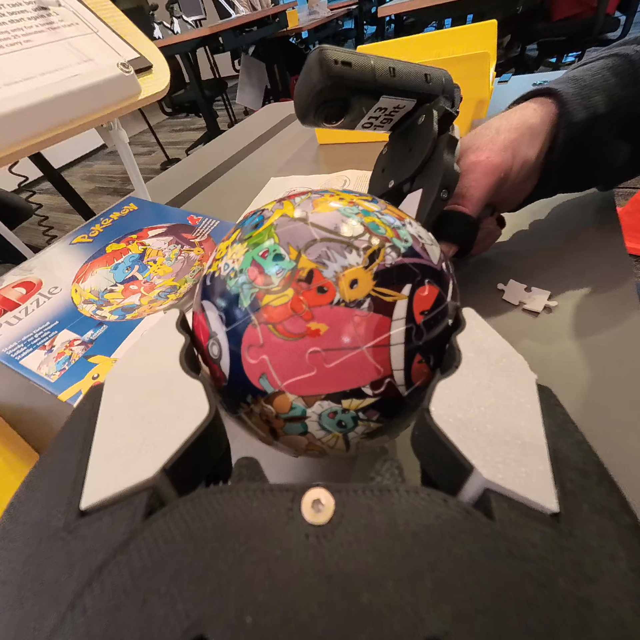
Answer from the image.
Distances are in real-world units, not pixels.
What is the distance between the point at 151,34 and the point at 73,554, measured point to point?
3.051 metres
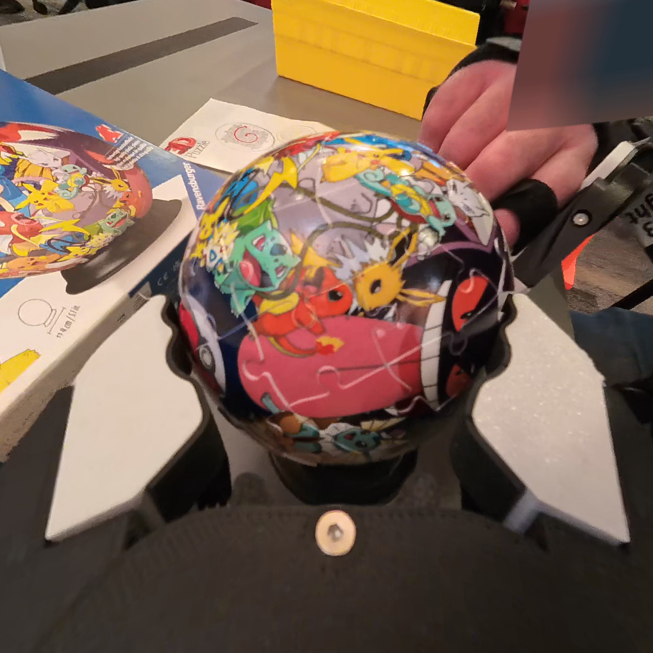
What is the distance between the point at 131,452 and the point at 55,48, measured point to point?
0.604 metres
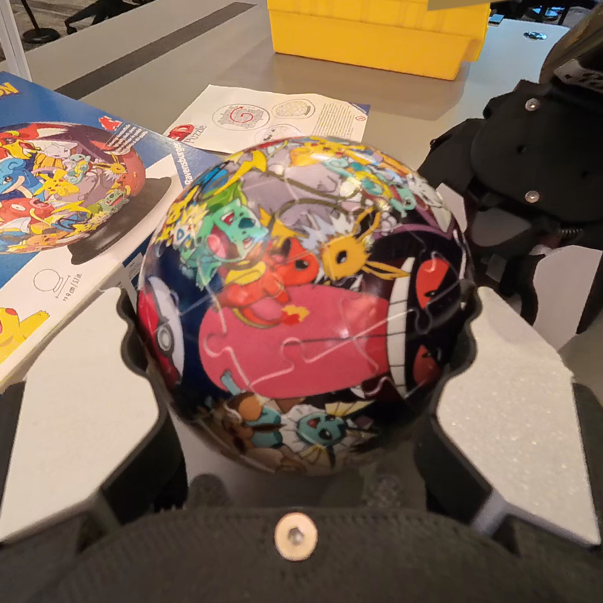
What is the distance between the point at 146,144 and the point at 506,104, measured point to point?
0.220 metres
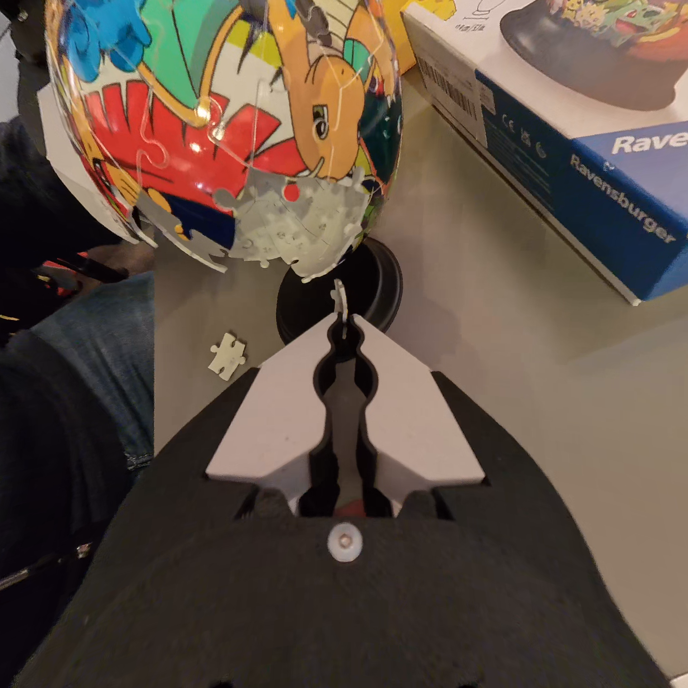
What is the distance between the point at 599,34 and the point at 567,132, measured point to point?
0.037 metres
